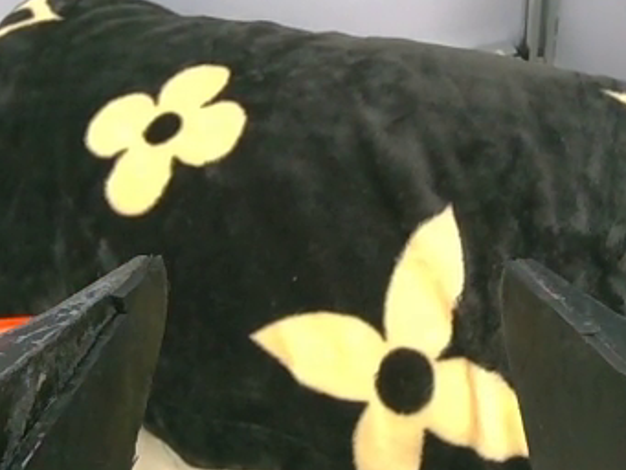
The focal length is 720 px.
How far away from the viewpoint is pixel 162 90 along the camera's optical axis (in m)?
0.453

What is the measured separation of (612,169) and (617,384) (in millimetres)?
333

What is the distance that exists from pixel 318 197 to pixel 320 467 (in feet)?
0.511

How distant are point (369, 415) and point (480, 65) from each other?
8.91 inches

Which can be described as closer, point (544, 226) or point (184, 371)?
point (544, 226)

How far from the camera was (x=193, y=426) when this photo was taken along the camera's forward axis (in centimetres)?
45.6

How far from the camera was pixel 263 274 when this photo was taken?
0.392 m

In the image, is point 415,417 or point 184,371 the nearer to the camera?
point 415,417

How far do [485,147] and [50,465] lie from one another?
334mm

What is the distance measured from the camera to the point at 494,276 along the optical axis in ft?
1.173

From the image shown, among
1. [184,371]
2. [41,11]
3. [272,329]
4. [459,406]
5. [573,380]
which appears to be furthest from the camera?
[41,11]

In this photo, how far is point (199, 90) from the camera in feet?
1.461

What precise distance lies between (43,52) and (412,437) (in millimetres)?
364

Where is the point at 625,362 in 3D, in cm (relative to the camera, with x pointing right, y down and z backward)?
(3.9, 1.6, -9.0)

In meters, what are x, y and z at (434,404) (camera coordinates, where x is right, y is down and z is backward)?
(0.060, 0.083, -0.359)

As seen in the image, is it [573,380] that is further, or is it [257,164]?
[257,164]

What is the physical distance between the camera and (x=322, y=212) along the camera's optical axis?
388 mm

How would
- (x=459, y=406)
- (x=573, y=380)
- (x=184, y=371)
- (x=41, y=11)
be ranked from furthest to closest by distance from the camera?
(x=41, y=11)
(x=184, y=371)
(x=459, y=406)
(x=573, y=380)

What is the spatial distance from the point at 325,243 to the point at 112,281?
257 millimetres

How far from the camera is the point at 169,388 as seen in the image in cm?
45.6

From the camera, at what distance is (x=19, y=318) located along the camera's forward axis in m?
0.487

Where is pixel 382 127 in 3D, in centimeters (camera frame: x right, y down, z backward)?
(4.0, -6.1, -40.5)

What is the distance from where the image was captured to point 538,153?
1.284ft
